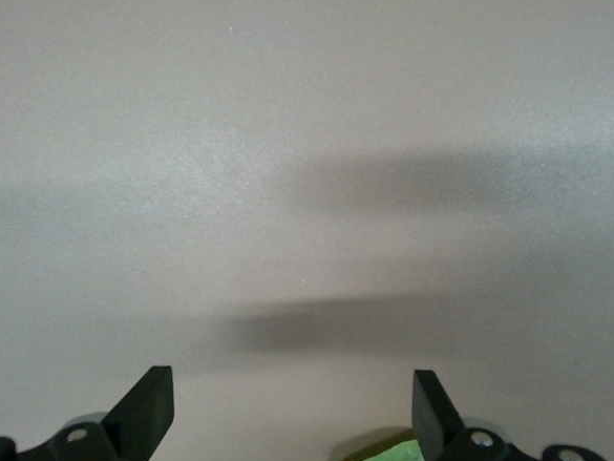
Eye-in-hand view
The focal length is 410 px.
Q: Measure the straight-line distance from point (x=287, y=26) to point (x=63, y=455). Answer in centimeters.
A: 20.4 centimeters
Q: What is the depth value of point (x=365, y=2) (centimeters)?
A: 21.0 centimeters
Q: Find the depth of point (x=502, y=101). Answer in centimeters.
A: 21.2 centimeters
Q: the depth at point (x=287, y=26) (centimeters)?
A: 21.4 centimeters
